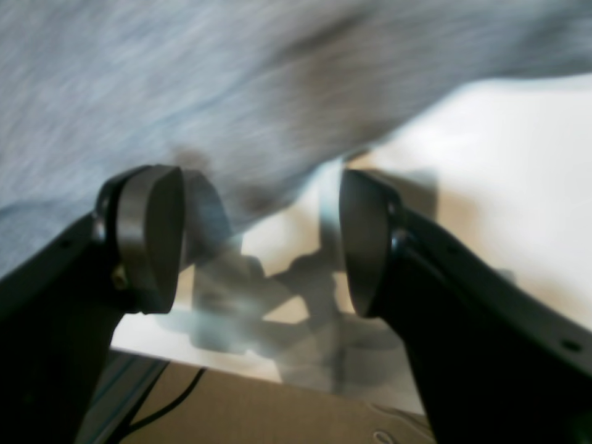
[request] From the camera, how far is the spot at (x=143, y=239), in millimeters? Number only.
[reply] 77
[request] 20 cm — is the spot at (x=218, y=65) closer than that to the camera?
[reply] Yes
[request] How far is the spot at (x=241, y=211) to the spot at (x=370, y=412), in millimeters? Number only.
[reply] 1138
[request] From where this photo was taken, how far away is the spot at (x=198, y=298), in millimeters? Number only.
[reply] 154
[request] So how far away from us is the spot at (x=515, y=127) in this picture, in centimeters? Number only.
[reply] 10.8
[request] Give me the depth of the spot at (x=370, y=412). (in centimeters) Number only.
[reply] 107.2
